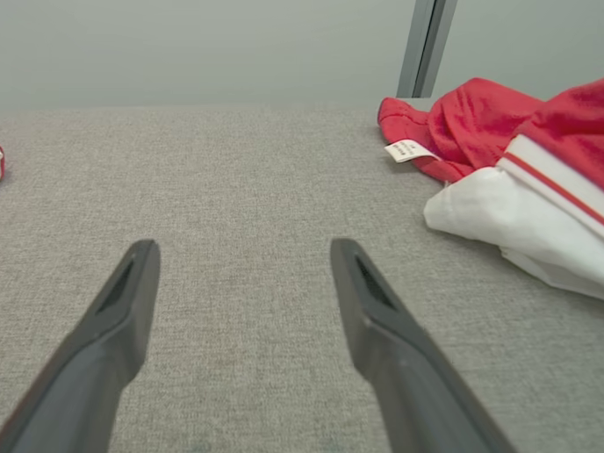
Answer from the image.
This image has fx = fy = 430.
Q1. Depth estimate for pixel (417, 111), please. Use mm. Number only.
A1. 346

Q2. Depth estimate for pixel (201, 40), please. Use mm. Number only.
A2. 632

Q3. Depth estimate for pixel (596, 270), please. Use mm. Number only.
A3. 201

Q4. Depth estimate for pixel (551, 374), please. Use mm. Number only.
A4. 187

Q5. Depth estimate for pixel (427, 412), please. Use mm. Number only.
A5. 65

Q6. Depth estimate for pixel (317, 183), please. Use mm. Number only.
A6. 283

